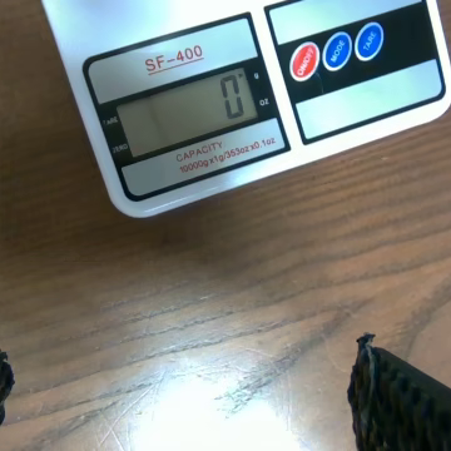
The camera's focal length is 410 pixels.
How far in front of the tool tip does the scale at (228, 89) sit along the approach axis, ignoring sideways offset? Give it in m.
roughly 0.093 metres
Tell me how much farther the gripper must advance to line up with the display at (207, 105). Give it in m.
roughly 0.090 metres
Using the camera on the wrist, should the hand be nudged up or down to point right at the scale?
up
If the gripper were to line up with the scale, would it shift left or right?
right
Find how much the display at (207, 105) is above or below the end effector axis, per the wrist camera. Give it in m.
up by 0.045 metres
